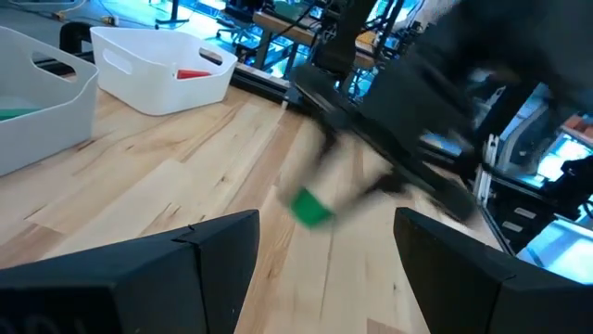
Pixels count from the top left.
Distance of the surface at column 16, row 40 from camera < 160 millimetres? No
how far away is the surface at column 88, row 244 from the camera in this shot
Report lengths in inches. 9.6 inches
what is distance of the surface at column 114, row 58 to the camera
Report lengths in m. 0.411 metres
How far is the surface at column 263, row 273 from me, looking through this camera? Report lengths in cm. 27.9 centimetres
